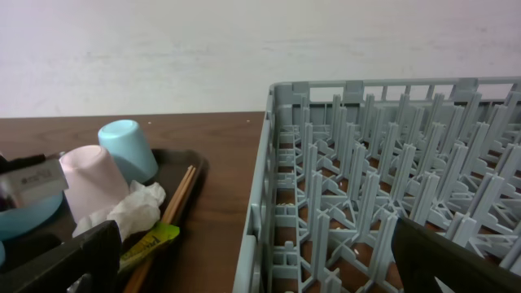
If you stood in front of the camera looking at it, would the pale pink cup at [98, 187] be on your left?
no

Sweeping upward from the bottom border of the picture, would the pale pink cup at [98, 187] be reached before the light-blue cup at [122, 137]?
yes

